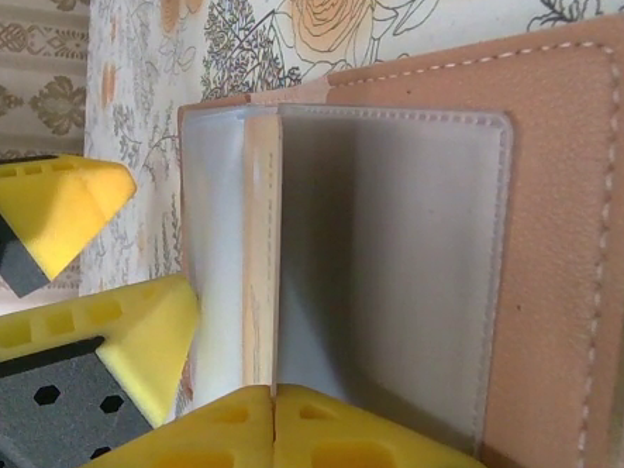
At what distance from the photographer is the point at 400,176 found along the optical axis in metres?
0.084

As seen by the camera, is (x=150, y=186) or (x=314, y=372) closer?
(x=314, y=372)

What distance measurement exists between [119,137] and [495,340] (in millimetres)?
337

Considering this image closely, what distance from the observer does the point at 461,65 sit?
0.072 metres

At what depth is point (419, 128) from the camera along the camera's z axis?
8.0 cm

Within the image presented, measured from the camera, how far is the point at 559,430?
62 millimetres

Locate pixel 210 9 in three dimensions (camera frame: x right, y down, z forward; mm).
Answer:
(-35, -79, 186)

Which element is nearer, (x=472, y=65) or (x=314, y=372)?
(x=472, y=65)

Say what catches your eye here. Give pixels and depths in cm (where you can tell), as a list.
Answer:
- reddish-brown card holder [578,247]: 5.9 cm
- thin tan credit card [264,247]

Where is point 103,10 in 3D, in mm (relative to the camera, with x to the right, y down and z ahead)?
(-173, -186, 435)

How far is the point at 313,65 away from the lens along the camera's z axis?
0.122 metres

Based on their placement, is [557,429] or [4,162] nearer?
[557,429]

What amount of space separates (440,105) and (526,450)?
44mm

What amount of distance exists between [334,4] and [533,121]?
6.6 cm

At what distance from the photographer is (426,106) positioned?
0.256ft

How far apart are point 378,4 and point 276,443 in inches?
3.01

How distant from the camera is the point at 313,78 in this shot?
12.2 centimetres

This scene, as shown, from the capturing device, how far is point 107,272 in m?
0.406
